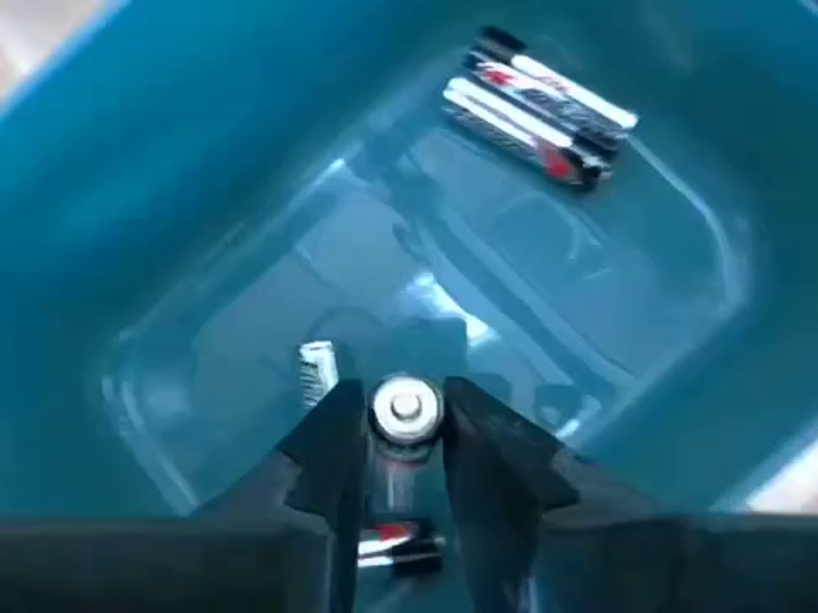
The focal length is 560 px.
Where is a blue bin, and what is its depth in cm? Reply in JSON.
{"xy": [218, 203], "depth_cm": 16.1}
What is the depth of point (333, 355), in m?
0.156
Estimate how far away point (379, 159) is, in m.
0.167
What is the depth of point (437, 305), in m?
0.159
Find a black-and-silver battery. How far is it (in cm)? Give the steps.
Pixel: (479, 108)
Endpoints: (445, 87), (601, 179)
Span in pixels = sqrt((601 - 445)^2 + (179 - 87)^2) = 181 px
Actual span: about 4.9 cm
Depth = focal length * actual span / span in pixels = 560 * 4.9 / 181 = 15.2 cm
